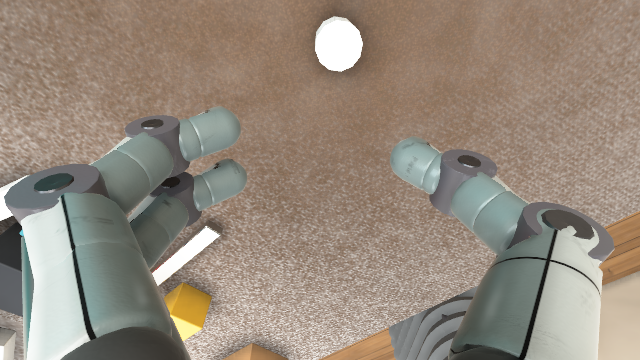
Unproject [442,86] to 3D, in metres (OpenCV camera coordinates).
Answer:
(0.111, -0.085, 0.265)

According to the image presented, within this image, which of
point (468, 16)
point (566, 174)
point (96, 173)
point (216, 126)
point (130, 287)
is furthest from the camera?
point (566, 174)

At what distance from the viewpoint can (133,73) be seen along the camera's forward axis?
0.25 meters

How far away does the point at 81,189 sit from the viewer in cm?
6.5

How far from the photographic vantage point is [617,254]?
5.097 feet

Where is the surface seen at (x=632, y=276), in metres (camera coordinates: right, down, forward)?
(1.767, 0.546, 1.647)

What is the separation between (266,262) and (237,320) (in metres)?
0.15

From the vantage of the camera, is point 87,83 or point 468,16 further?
point 87,83

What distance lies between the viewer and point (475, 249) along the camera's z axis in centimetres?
39.3

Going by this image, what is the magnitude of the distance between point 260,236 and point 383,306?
24.0 centimetres

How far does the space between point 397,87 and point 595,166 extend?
249mm

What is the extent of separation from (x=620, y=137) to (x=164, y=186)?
0.42 m

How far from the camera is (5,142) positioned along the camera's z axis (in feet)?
0.93

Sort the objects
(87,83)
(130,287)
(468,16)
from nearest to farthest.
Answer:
(130,287), (468,16), (87,83)

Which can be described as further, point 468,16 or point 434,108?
point 434,108

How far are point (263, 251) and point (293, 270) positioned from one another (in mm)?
55

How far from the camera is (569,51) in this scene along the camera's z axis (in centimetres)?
25.0

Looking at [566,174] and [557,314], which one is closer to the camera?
[557,314]

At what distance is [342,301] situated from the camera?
0.45 m

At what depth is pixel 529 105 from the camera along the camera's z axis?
0.910 feet

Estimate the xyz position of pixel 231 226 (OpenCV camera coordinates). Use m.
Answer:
(-0.108, 0.057, 0.356)

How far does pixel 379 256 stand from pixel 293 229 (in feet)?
0.41

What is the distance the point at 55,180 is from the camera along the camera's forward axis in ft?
0.22
